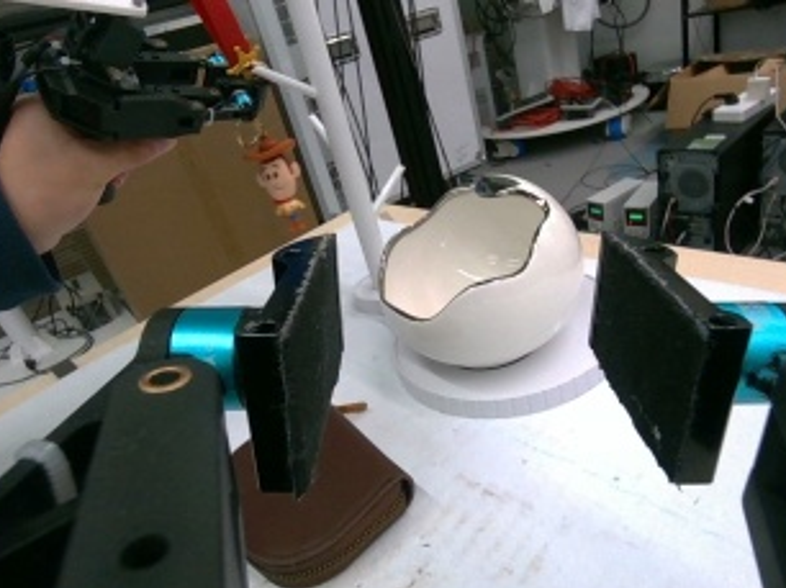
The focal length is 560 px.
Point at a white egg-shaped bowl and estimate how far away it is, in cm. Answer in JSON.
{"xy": [481, 265], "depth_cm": 41.2}
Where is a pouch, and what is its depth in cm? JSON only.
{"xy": [309, 532], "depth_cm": 27.2}
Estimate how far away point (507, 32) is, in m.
3.001
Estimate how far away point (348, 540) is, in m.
0.270
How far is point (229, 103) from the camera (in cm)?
38.4
